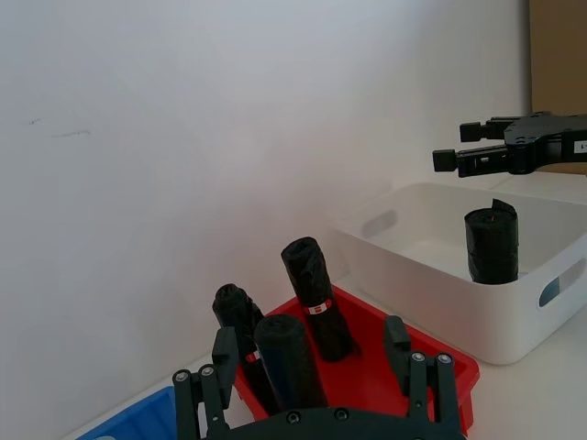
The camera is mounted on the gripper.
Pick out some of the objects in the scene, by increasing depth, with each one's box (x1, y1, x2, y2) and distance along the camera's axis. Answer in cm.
1. black garbage bag roll: [254, 314, 327, 412]; 27.3 cm
2. black garbage bag roll: [465, 199, 518, 284]; 34.4 cm
3. black garbage bag roll: [213, 284, 279, 415]; 35.3 cm
4. blue plastic bin: [78, 387, 177, 440]; 37.8 cm
5. black garbage bag roll: [281, 237, 353, 361]; 39.4 cm
6. red plastic bin: [235, 287, 480, 434]; 41.5 cm
7. white plastic bin: [336, 183, 587, 364]; 63.0 cm
8. brown cardboard box: [529, 0, 587, 174]; 66.9 cm

